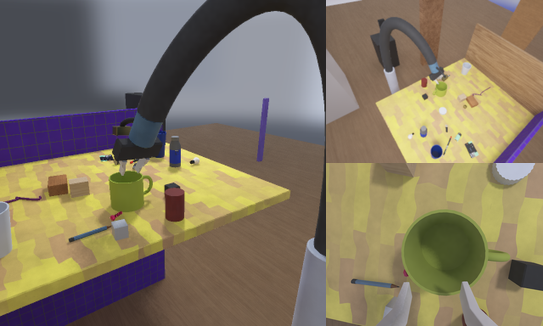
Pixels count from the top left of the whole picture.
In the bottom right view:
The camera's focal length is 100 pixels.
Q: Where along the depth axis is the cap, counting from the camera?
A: The depth is 15.7 cm.
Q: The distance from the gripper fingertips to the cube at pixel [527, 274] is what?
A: 14.1 cm.
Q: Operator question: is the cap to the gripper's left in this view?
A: No.
